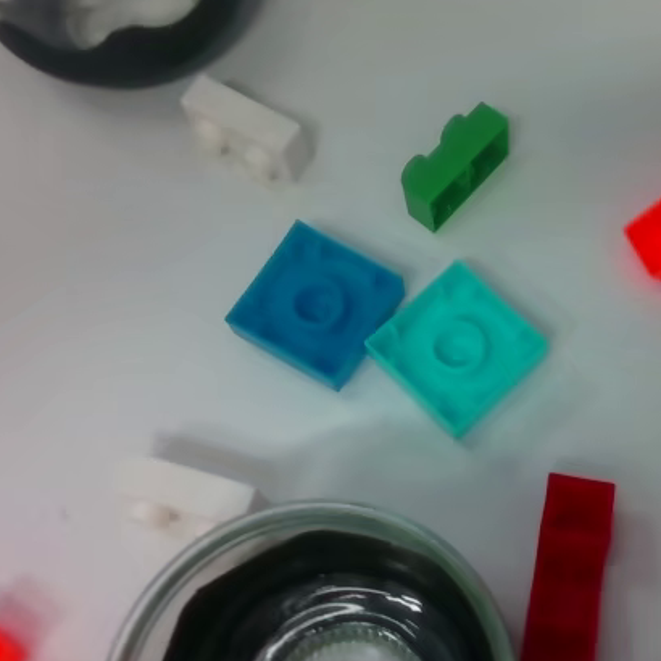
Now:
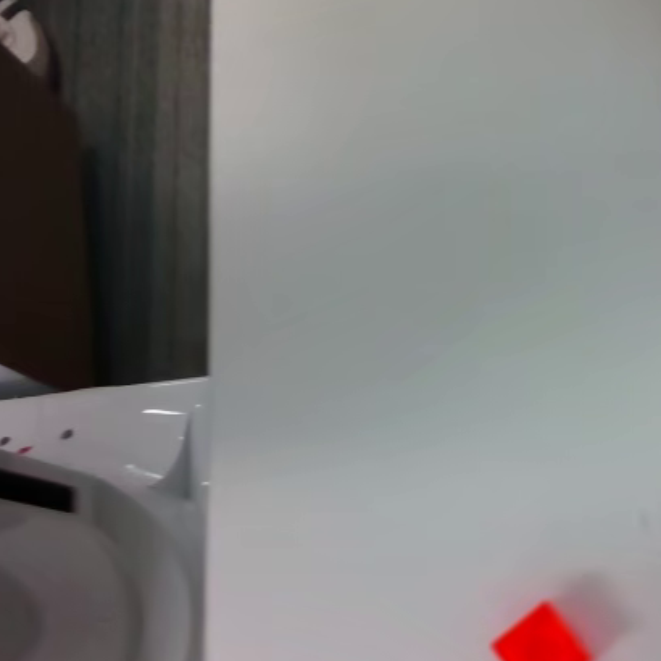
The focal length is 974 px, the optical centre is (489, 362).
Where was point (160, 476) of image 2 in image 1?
out of view
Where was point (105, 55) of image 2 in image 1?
out of view
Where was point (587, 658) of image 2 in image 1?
[22, 656]
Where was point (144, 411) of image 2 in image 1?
out of view
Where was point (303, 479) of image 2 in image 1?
out of view
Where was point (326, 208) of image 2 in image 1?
out of view
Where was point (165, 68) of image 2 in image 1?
out of view
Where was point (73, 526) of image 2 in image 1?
out of view
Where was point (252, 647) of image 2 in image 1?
out of view
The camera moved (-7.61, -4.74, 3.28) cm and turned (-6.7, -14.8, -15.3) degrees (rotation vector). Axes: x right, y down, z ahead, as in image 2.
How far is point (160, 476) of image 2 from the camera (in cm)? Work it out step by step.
In image 1: out of view, so can't triangulate
Estimated depth ≈ 76.1 cm
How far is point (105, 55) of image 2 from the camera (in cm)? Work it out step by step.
In image 1: out of view, so can't triangulate
Estimated depth ≈ 116.0 cm
